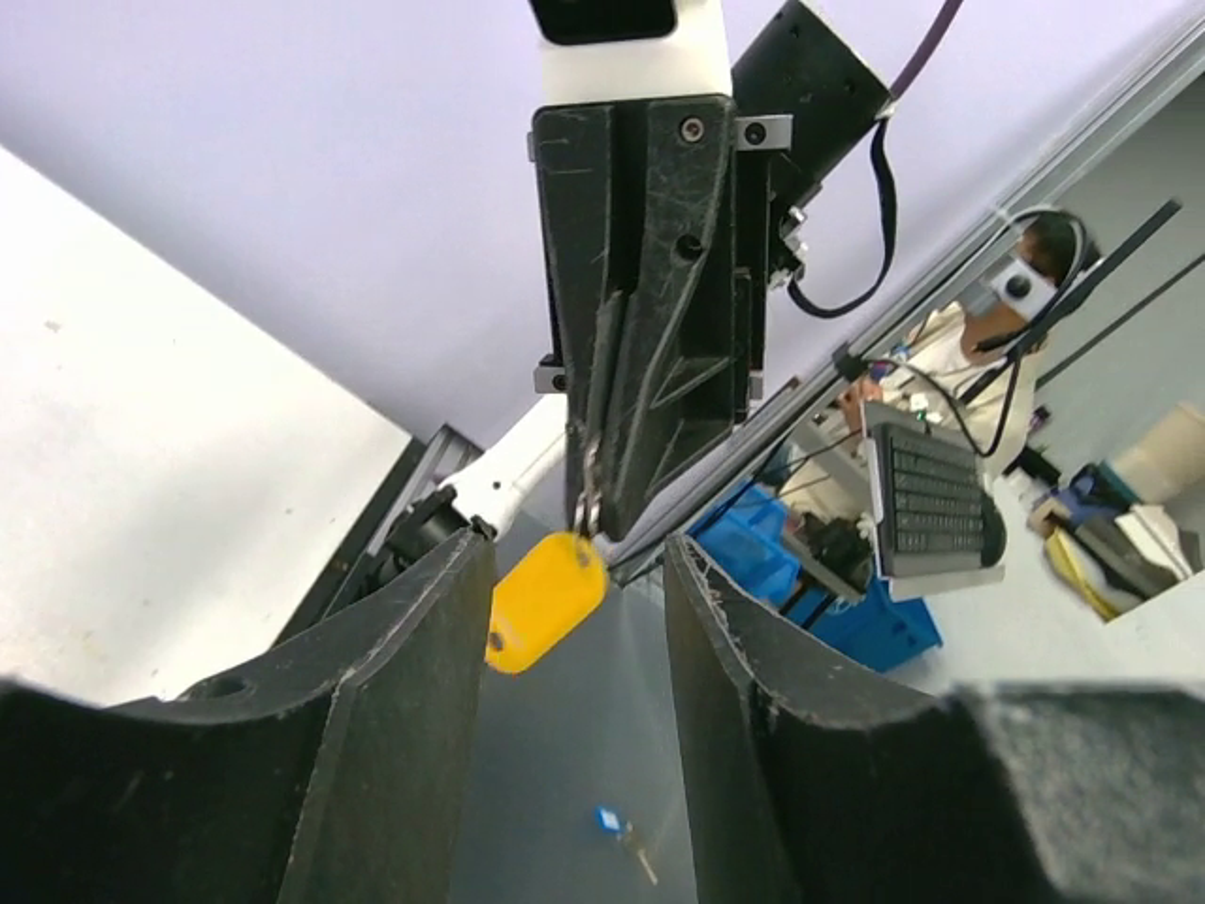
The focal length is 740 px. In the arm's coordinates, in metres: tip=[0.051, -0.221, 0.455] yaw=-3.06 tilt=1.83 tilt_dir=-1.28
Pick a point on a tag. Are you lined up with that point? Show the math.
Tag: pixel (546, 599)
Going straight down, the gripper lands: below the image
Gap right in the image: about 0.014 m
Gap up in the image: about 0.018 m
Image right, in the arm's axes = (cos(yaw), sin(yaw)) = (cos(-3.06), sin(-3.06)) = (-0.997, -0.082)
Image up, in the arm's axes = (-sin(yaw), cos(yaw)) = (0.082, -0.997)
Move = gap right * image right + gap up * image up = 0.014 * (-0.997, -0.082) + 0.018 * (0.082, -0.997) = (-0.012, -0.019) m
New position = tip + move = (0.051, -0.221) + (-0.012, -0.019) = (0.039, -0.240) m
Length of the move = sqrt((-0.012)^2 + (-0.019)^2) = 0.022 m
Lined up (within 0.02 m)? 0.022 >= 0.02, so no
